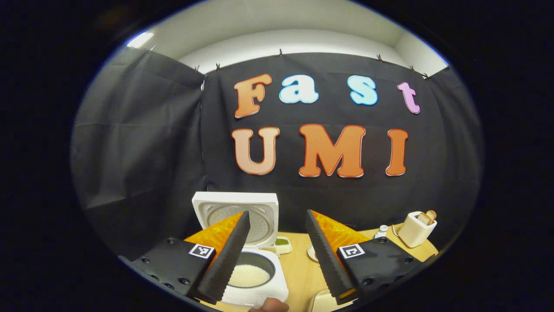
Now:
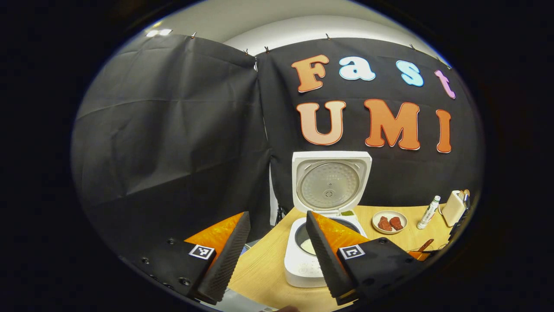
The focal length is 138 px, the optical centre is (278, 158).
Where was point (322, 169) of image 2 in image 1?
[225, 211]
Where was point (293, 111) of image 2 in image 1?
[229, 137]
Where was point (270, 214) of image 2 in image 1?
hidden
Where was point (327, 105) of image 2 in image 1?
[260, 132]
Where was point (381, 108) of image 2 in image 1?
[318, 135]
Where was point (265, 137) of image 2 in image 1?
[202, 162]
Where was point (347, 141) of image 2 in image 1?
[280, 170]
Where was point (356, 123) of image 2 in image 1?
[290, 151]
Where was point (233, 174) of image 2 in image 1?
[168, 201]
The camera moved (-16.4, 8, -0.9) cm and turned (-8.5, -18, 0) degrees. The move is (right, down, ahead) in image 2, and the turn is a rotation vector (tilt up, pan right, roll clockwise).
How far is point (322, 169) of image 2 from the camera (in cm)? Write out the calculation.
In image 1: (225, 211)
Lens distortion: too large to triangulate
Estimated depth ≈ 38.8 cm
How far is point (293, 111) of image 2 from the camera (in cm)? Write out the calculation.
In image 1: (229, 137)
Lens distortion: too large to triangulate
Estimated depth ≈ 97.7 cm
